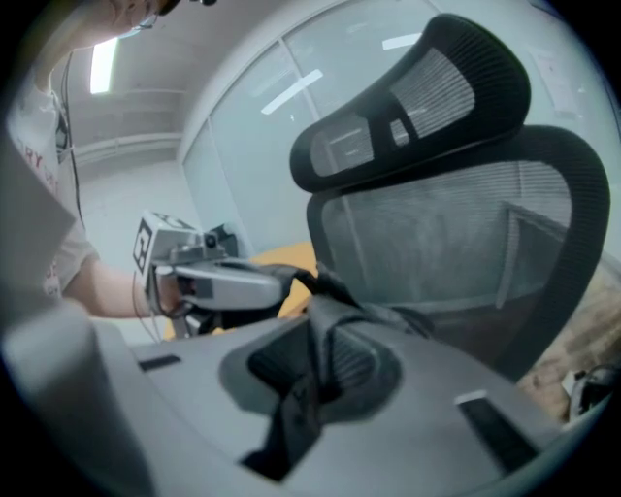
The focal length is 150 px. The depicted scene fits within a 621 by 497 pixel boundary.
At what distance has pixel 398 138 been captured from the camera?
0.16m

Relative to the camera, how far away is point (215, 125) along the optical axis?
1060 mm

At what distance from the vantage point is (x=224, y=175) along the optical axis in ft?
4.08

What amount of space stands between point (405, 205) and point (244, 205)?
1.35 meters

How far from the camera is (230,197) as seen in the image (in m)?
1.32

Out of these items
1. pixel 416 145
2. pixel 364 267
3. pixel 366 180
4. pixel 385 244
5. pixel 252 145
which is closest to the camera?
pixel 416 145

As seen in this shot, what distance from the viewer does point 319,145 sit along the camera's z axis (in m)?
0.25

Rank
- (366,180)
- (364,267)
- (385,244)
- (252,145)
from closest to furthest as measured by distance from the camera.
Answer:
1. (366,180)
2. (385,244)
3. (364,267)
4. (252,145)

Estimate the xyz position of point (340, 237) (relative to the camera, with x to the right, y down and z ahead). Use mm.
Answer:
(64, -20, 348)

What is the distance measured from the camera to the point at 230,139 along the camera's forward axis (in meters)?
1.05

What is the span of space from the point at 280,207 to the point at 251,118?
76.5 centimetres

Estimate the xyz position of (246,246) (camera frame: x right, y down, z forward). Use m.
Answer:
(-0.705, 0.003, 1.477)

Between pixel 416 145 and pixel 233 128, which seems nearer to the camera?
pixel 416 145

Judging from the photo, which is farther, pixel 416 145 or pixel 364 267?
pixel 364 267

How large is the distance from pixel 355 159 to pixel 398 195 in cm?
9.4

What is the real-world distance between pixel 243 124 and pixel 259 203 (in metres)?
0.69

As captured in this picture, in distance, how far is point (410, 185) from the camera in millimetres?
196

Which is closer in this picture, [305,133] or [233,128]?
[305,133]

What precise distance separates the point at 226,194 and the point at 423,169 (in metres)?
1.62

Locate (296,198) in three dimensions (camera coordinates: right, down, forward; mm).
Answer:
(-119, -331, 994)

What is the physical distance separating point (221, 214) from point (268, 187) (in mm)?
826

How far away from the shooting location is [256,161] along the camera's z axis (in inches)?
40.12

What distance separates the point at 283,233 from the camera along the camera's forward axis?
3.833 ft
